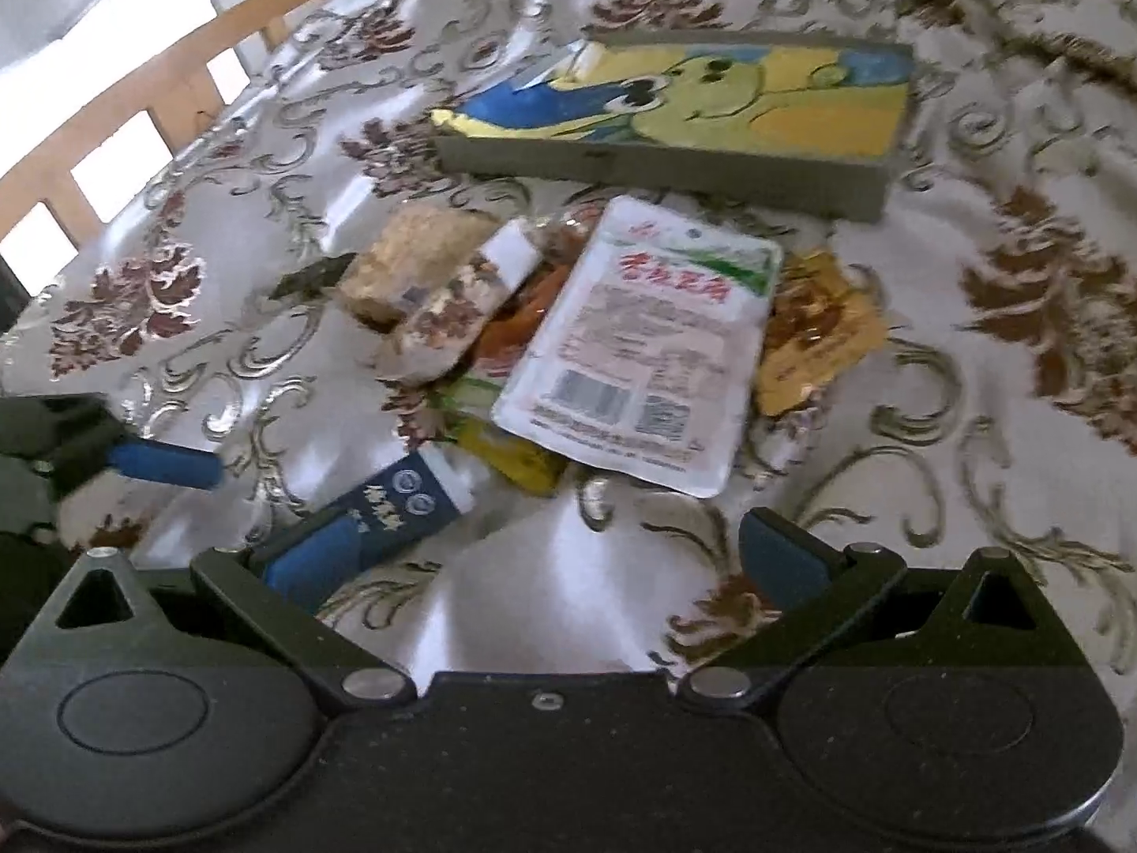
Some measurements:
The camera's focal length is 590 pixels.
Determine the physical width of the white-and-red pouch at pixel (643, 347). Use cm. 9.9
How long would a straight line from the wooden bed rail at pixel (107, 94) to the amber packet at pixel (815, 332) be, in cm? 74.6
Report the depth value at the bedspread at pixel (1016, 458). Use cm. 18.7
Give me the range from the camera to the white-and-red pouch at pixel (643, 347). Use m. 0.265
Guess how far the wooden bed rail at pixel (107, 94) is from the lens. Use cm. 48.8
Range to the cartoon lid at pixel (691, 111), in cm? 44.2
